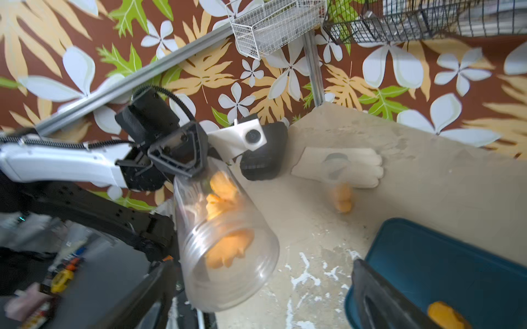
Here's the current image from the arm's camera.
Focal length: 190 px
Fingertips to the blue tray at 442,256, what's the distance?
Answer:
Around 0.400 meters.
